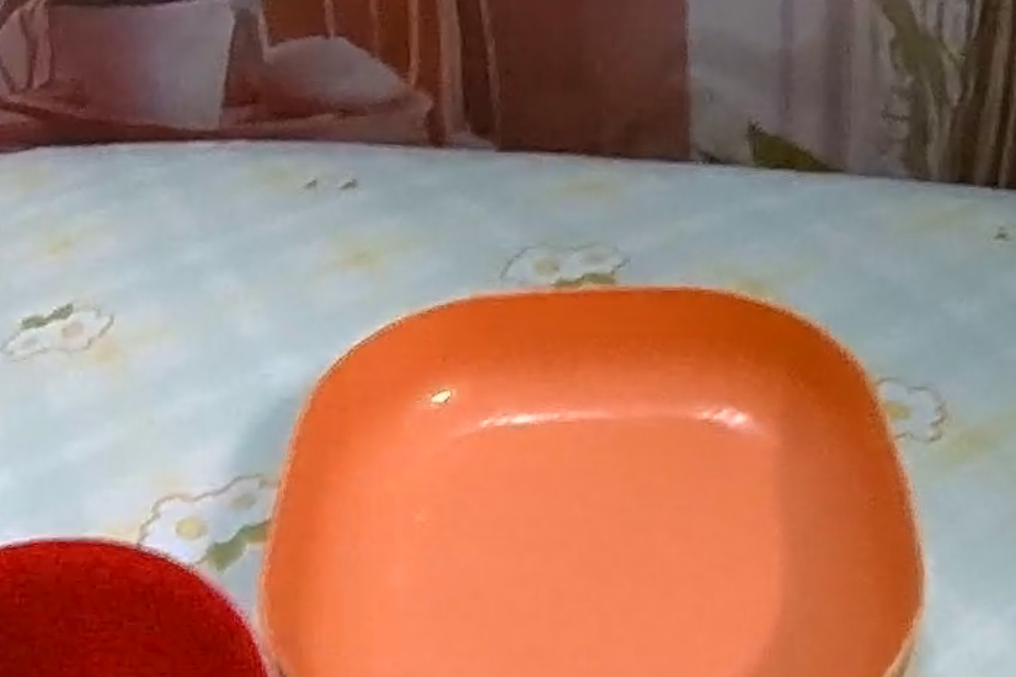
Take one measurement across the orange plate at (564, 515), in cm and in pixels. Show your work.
Real span ≈ 14.5 cm
Edge pixels: (271, 536), (916, 536)
Span in pixels = 916 - 271 = 645 px
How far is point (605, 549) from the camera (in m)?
0.27
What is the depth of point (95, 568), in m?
0.23
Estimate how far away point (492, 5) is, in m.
0.53
